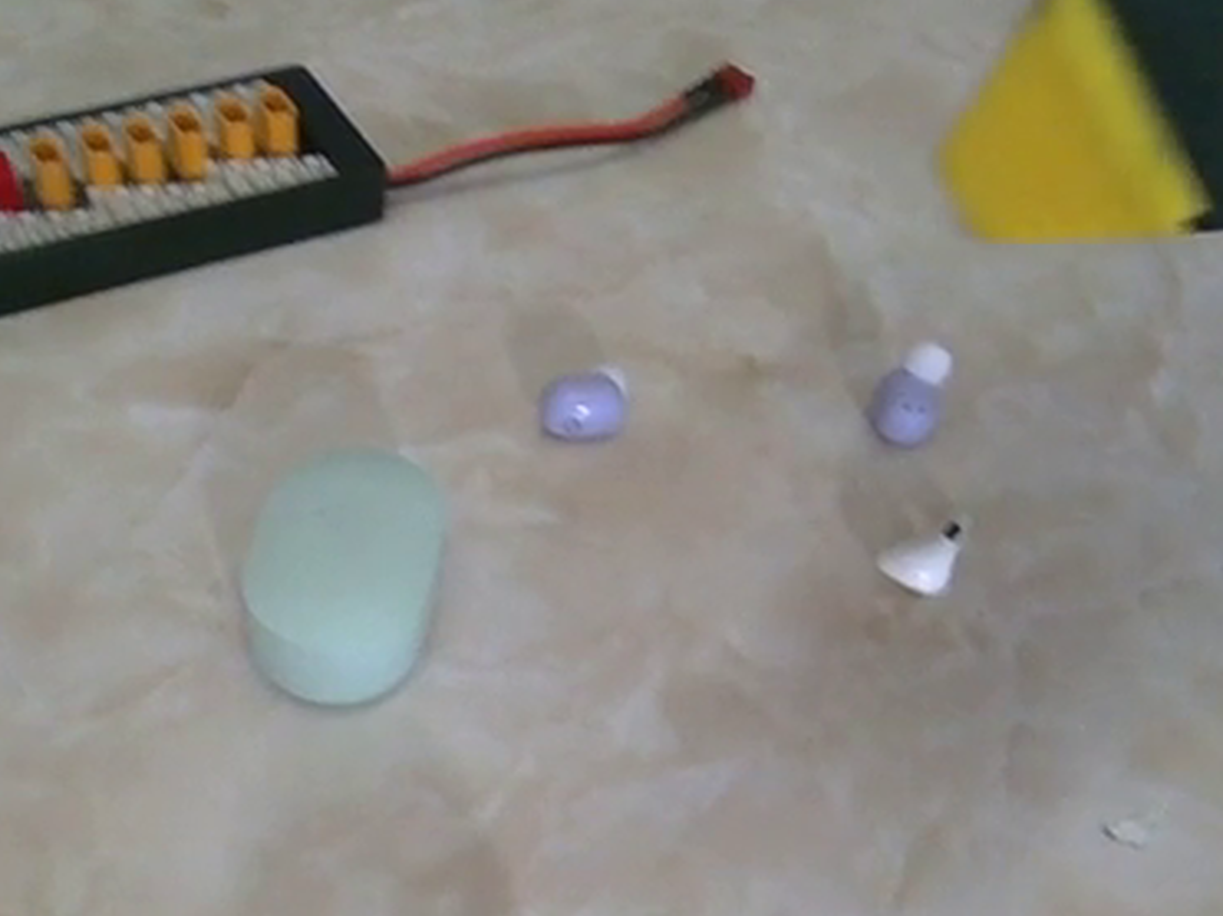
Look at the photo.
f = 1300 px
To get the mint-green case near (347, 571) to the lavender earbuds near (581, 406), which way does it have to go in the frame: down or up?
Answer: up
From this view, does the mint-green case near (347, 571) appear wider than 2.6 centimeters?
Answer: yes
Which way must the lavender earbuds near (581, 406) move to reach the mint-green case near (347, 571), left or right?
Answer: left
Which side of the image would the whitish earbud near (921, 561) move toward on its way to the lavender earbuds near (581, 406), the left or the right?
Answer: left
